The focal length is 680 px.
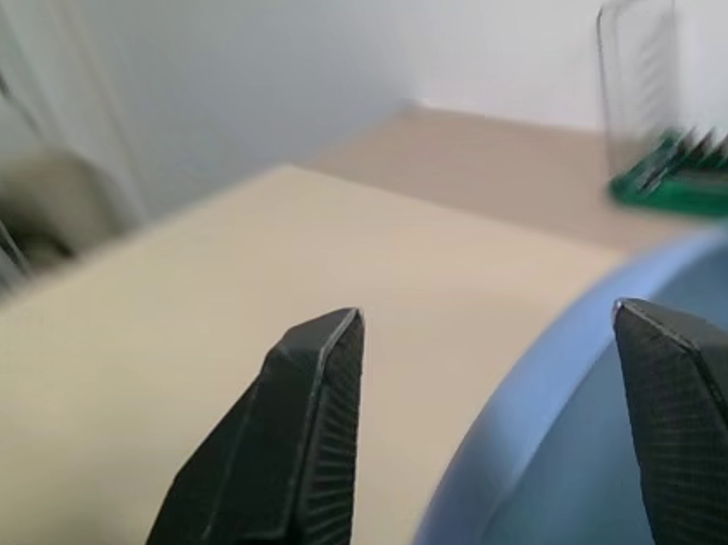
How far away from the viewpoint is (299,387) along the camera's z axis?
7.2 cm

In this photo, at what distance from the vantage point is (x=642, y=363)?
0.09 meters

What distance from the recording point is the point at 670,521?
75mm

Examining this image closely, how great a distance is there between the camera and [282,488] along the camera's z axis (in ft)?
0.20

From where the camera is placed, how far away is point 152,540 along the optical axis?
62 mm

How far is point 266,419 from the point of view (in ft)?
0.23

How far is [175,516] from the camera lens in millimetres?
63

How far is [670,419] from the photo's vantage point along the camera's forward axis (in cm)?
7.6

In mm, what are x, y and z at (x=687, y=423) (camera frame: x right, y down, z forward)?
(35, 16, 71)

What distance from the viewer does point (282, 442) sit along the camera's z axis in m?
0.07

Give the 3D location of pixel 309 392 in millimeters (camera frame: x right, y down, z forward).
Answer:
(-6, 12, 71)

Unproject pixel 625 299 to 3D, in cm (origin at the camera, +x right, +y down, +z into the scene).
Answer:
(3.8, 0.4, 9.7)
